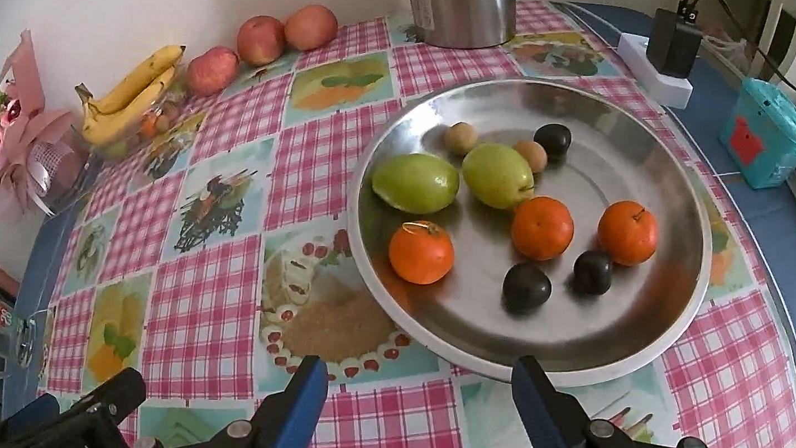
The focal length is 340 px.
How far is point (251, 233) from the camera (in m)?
0.248
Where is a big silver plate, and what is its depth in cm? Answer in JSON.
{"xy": [581, 339], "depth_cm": 17.5}
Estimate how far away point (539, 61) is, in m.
0.299
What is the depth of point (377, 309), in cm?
20.4
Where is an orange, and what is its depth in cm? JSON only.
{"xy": [541, 223], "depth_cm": 18.0}
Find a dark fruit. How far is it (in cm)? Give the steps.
Pixel: (525, 286)
Edges: (502, 287), (551, 287)
Apparent span = 551 - 502 = 49 px
Actual span ≈ 2.7 cm
Depth = focal length × actual span / apparent span = 340 × 2.7 / 49 = 18.7 cm
